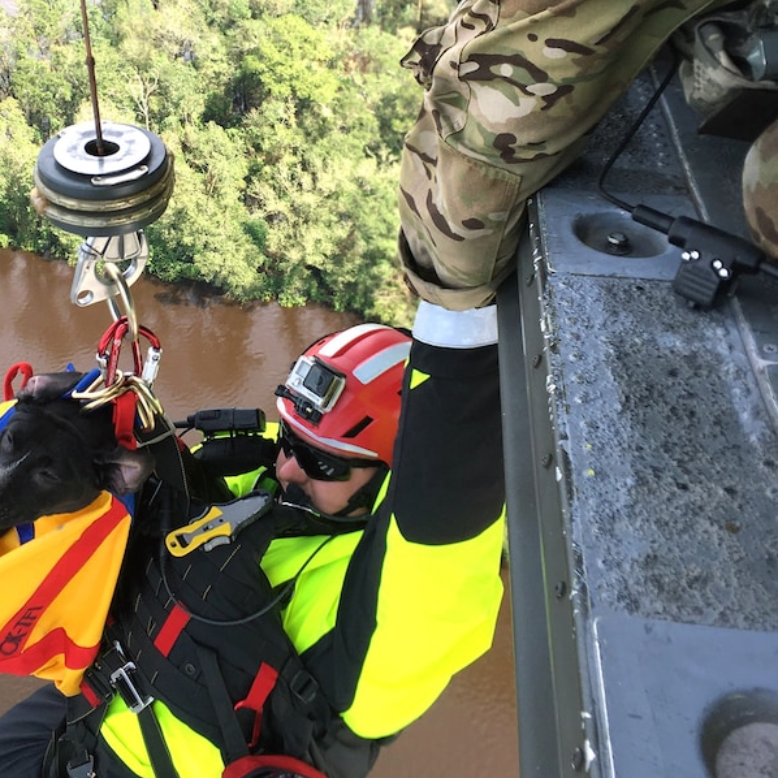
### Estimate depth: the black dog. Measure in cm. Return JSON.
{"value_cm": 182}

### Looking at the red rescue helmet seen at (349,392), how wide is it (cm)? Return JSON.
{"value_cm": 21}

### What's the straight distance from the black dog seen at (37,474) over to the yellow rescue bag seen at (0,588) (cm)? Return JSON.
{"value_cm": 16}

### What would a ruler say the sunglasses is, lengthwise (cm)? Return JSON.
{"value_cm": 17}

